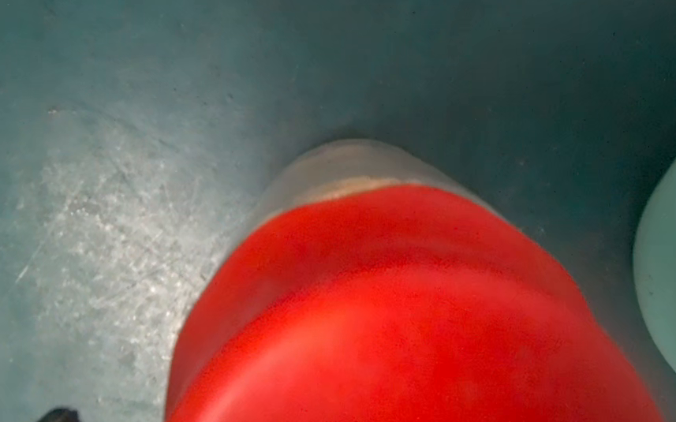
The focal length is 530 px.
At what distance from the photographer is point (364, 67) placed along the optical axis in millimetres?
184

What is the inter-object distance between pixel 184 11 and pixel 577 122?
145 millimetres

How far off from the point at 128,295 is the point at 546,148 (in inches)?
6.25

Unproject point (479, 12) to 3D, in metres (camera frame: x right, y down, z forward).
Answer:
(0.051, -0.066, 0.182)

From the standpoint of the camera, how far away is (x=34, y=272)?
0.630 ft

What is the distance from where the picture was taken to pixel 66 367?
0.200 metres

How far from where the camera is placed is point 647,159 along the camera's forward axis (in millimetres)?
196

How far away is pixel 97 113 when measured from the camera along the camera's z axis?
0.182 meters

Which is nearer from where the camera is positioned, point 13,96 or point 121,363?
point 13,96

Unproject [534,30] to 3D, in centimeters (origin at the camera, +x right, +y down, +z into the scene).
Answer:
(7.1, -6.1, 18.4)

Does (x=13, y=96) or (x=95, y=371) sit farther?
(x=95, y=371)

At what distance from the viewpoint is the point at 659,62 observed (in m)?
0.189

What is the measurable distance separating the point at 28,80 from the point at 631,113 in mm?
215

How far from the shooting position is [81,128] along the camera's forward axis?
183mm

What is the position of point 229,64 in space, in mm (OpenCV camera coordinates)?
(-38, -49, 181)

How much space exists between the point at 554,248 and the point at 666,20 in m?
0.087

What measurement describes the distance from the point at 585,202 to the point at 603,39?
0.056 metres

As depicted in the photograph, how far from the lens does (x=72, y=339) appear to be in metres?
0.198

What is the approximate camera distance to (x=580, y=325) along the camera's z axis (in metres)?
0.062

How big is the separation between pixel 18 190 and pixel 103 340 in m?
0.058

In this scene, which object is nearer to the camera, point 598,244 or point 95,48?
point 95,48
